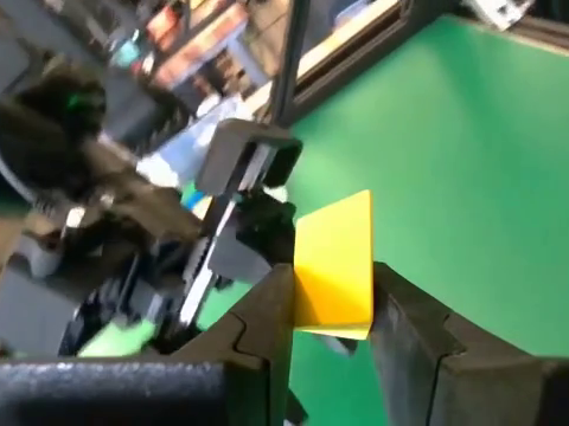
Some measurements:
Question: Could you check which is nearer to the camera, the spot at (538, 79) or the flat-faced yellow block at (336, 275)? Format: JSON
Answer: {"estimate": "flat-faced yellow block at (336, 275)"}

Question: What distance is there between the spot at (474, 320) and the spot at (538, 79) (cm)? Format: JSON
Answer: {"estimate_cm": 20.0}

Question: Estimate the camera's range to the spot at (465, 65). (in cm) Format: JSON
Answer: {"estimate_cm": 35.0}

Question: Depth reading at the spot at (474, 320) (cm)? Format: JSON
Answer: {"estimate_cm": 20.2}

Question: what's the real distance the flat-faced yellow block at (336, 275) to the spot at (465, 65)
(in cm) Format: JSON
Answer: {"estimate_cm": 33.8}

Question: How much more distant from the viewpoint is the spot at (446, 238) than the spot at (46, 312) (cm)? Format: JSON
Answer: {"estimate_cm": 9.5}

